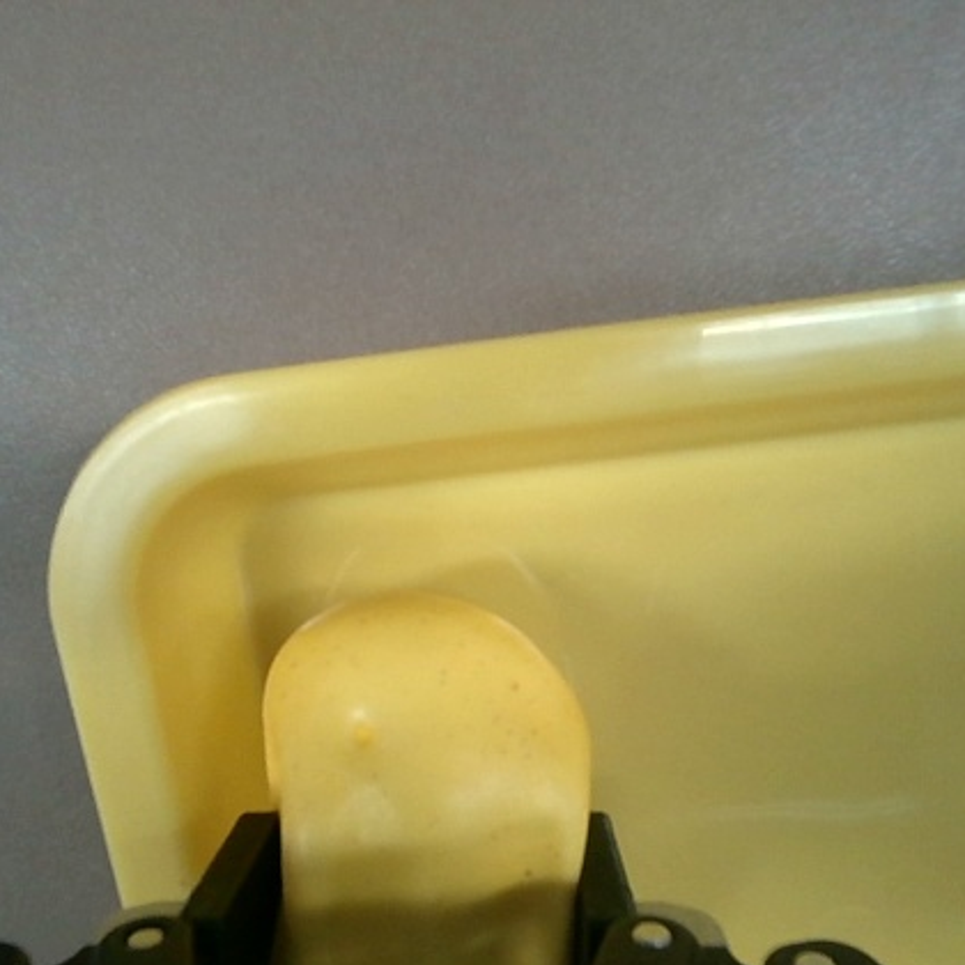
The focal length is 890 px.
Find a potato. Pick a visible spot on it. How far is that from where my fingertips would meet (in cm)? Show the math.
Where the fingertips would meet: at (424, 897), depth ≈ 16.4 cm
Potato: at (423, 793), depth ≈ 12.8 cm
Ahead = object depth - fingertip depth = 12.8 - 16.4 = -3.6 cm
Right of the fingertips ≈ 0.2 cm
Down from the fingertips ≈ -2.9 cm
Total distance = √(ahead² + right² + down²) = √((-3.6)² + 0.2² + (-2.9)²) = 4.6 cm
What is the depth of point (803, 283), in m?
0.163
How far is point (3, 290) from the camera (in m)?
0.166
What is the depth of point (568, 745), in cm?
13.7
